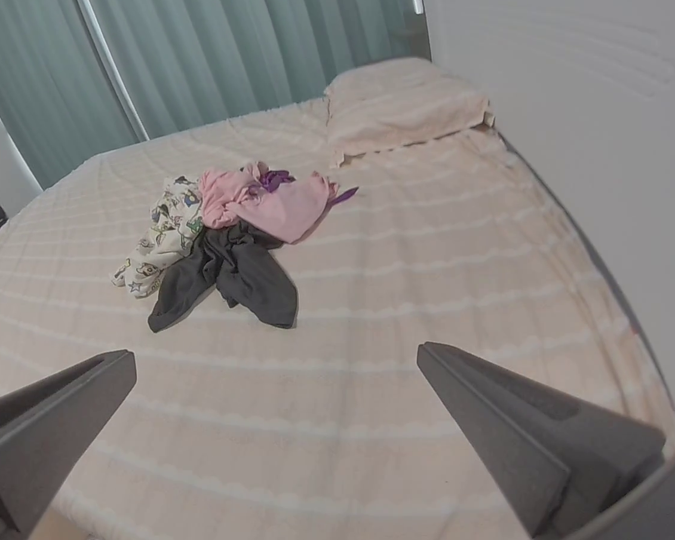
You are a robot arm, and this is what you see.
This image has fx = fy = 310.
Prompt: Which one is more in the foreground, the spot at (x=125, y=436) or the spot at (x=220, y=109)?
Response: The spot at (x=125, y=436)

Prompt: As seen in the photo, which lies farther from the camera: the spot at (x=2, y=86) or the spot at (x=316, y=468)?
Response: The spot at (x=2, y=86)

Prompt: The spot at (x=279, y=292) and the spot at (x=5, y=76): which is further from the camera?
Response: The spot at (x=5, y=76)

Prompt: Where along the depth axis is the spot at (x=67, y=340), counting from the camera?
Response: 17.8 inches

